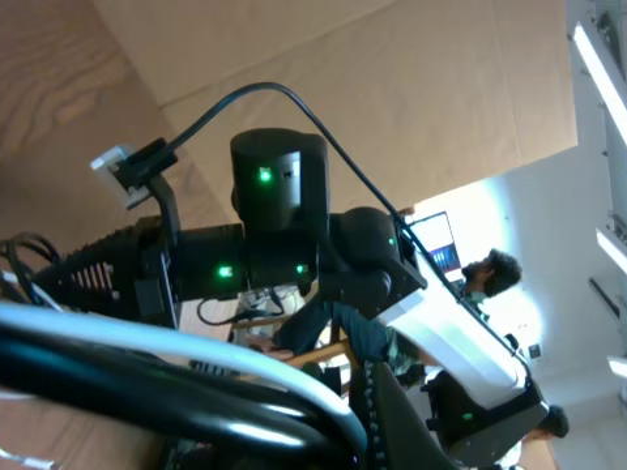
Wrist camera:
**Question:** Distance from camera to the surface at 592,401: does it exceed 11000mm? True or false?
**Answer:** False

**Question:** i need the depth for the surface at 591,144
**Answer:** In camera coordinates, the surface at 591,144 has a depth of 3456mm.

**Question:** Could you figure out which of the surface at 617,225 and the surface at 498,172 is farther away?
**Answer:** Comparing how far the surface at 617,225 and the surface at 498,172 are from the camera, the farther is the surface at 617,225.

**Question:** Depth estimate for the surface at 312,68, please.
**Answer:** The distance from the camera to the surface at 312,68 comes out to 815mm.

**Question:** please estimate depth for the surface at 256,157
**Answer:** The surface at 256,157 sits 287mm from the camera.

**Question:** Looking at this photo, what's the depth of the surface at 242,204?
**Answer:** Measured from the camera, the surface at 242,204 is 309mm away.

**Question:** Distance between the surface at 591,144 and the surface at 592,401 please
**Answer:** The segment joining the surface at 591,144 and the surface at 592,401 has a length of 3292mm.

